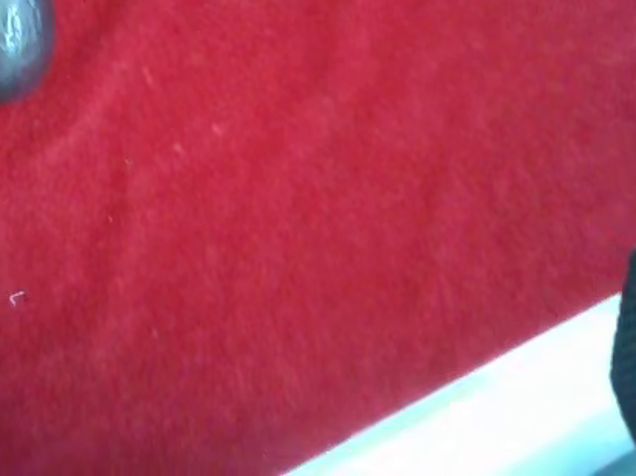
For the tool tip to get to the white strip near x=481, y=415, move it 0.11 m right, 0.20 m down and 0.20 m forward.
